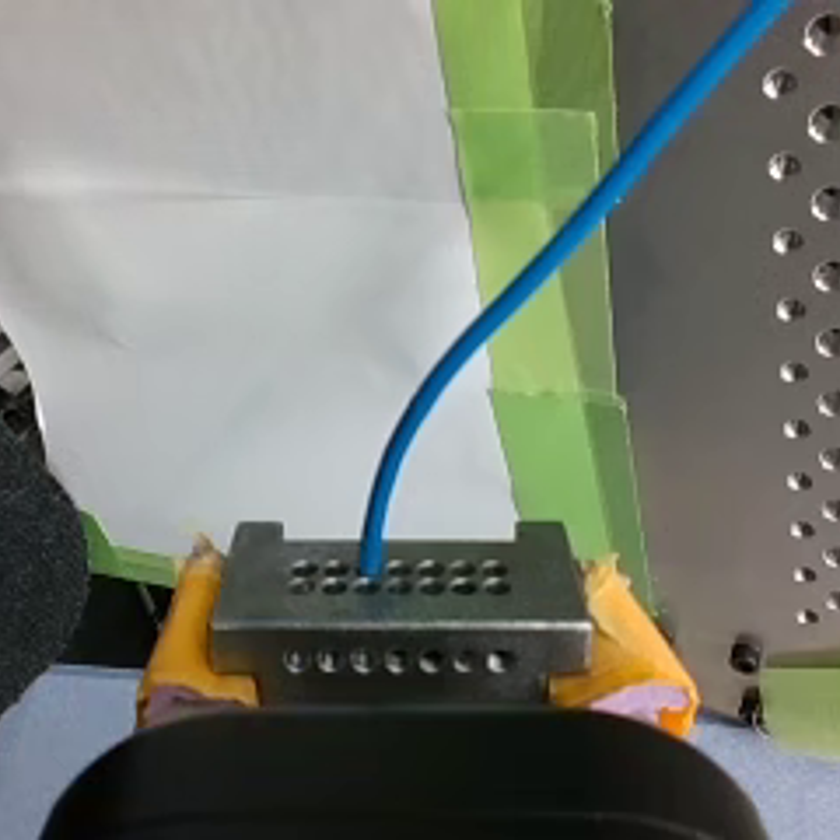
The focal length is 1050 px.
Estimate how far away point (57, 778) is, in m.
0.541
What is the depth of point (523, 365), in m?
0.321
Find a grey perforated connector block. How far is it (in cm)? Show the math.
Position in the image: (453, 631)
Opposite edges: (215, 612), (586, 612)
Apparent span = 586 - 215 = 371 px
Physical span ≈ 4.5 cm
Distance from the camera = focal length · physical span / apparent span = 1050 · 4.5 / 371 = 12.7 cm
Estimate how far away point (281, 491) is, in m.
0.429
